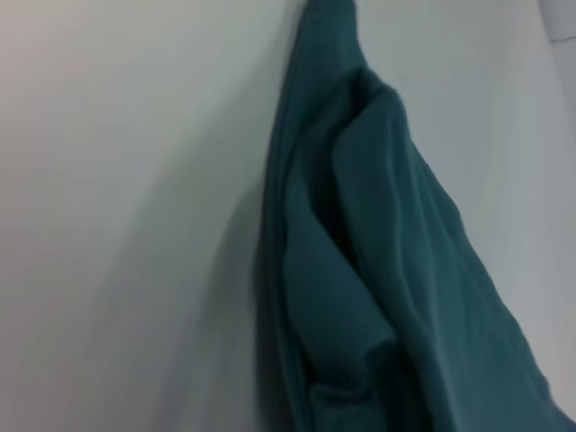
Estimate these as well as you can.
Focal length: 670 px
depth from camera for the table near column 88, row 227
around 15.7 cm
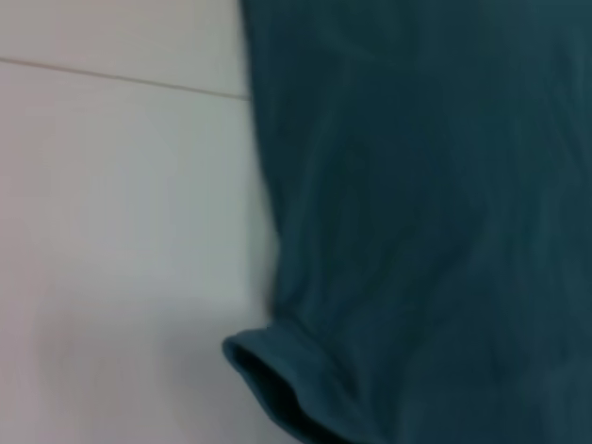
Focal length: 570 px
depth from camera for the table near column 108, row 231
around 26.6 cm
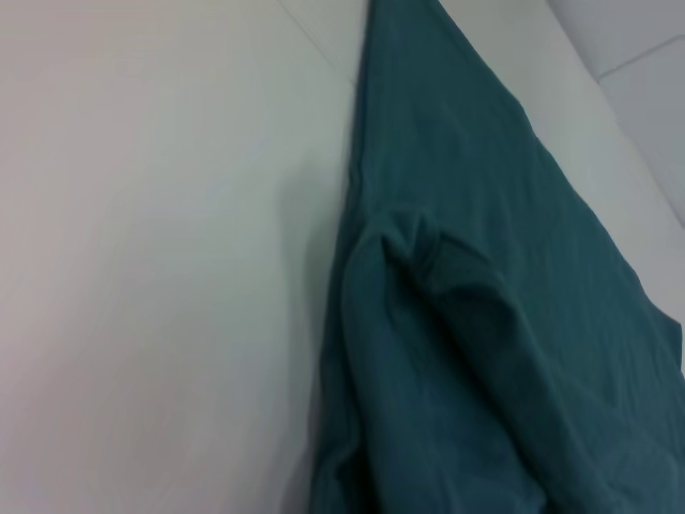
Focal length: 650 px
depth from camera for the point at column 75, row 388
around 15.5 cm
